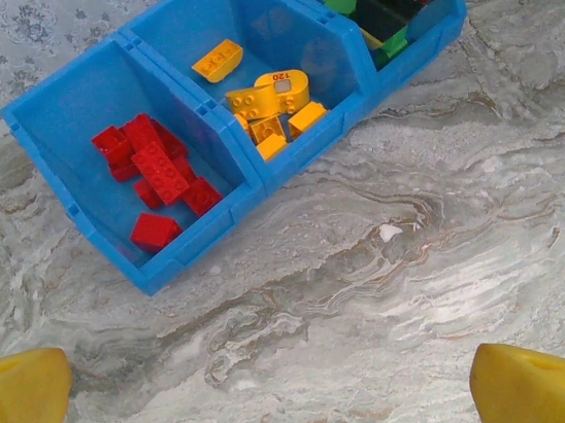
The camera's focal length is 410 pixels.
Q: distance left right from fingers to the red legos at [154, 171] (centimetres)? Count left as positive.
A: +12
Q: In a straight line, how far is the orange-yellow legos at [267, 98] from the fingertips (centimetres)?
A: 40
Q: What is the remaining forward travel for the fingers to reach the red legos at [154, 171] (centimetres)?
A: 33
